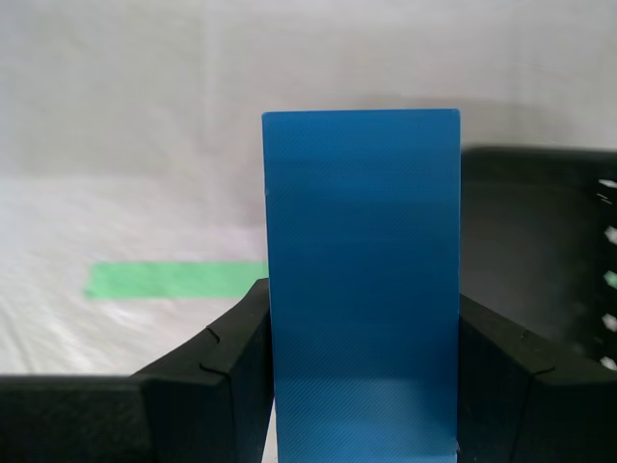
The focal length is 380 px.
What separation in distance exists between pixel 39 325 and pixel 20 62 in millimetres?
134

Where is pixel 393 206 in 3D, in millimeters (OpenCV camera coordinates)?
(16, -6, 77)

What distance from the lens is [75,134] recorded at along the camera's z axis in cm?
19.3

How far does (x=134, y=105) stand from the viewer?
0.19 meters

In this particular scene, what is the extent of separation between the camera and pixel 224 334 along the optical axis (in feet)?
0.23

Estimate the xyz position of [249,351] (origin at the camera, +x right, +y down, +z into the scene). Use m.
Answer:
(-0.012, 0.021, 0.067)

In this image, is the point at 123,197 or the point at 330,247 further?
the point at 123,197

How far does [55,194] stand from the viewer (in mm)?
193

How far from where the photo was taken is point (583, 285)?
0.22m

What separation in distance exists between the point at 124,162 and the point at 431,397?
0.18 metres

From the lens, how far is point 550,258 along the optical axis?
0.22 metres

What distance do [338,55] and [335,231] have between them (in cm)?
15.8

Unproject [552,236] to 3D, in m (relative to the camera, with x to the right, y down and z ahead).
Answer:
(0.136, 0.001, 0.215)

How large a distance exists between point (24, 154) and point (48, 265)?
2.26 inches

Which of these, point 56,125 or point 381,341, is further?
point 56,125

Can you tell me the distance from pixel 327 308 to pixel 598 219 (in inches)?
8.34

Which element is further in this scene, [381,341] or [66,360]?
[66,360]

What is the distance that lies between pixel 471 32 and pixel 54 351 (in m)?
0.28

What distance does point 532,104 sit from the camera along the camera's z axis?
21.4 centimetres

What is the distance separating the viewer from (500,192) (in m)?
0.21

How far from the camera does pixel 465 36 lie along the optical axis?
0.685ft
